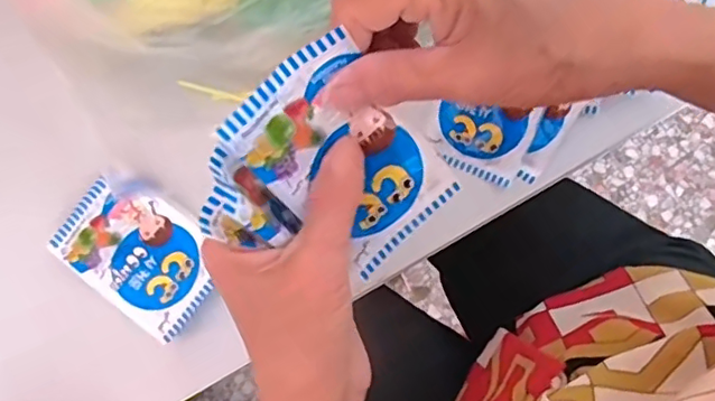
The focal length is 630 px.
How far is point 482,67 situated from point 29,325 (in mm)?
359

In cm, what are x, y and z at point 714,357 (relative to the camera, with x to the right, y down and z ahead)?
(17.8, 7.8, 31.3)

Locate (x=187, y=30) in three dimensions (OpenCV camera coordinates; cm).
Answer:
(-10.3, -10.3, 38.2)

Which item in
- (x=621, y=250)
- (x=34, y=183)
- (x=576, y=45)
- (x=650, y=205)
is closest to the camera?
(x=576, y=45)

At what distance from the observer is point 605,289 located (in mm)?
455

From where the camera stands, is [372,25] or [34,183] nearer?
[372,25]

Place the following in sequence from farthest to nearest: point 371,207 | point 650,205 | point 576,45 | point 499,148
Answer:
point 650,205
point 499,148
point 371,207
point 576,45

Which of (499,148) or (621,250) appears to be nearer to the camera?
(499,148)

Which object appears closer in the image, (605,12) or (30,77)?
(605,12)

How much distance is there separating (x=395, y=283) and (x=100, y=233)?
2.360 feet

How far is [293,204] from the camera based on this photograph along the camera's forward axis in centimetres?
26.7

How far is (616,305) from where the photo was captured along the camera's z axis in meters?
0.437

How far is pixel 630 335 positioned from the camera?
0.361m

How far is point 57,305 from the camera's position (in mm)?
437

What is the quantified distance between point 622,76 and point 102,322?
36.4 centimetres

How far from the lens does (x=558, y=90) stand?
23.6cm

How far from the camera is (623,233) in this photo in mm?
539

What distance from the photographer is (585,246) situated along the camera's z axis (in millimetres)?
538

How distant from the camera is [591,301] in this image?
0.449 meters

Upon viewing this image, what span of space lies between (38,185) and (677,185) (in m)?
0.991

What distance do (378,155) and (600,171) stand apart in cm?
90.1

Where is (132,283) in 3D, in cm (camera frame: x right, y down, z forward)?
(-14.0, 5.2, 39.2)
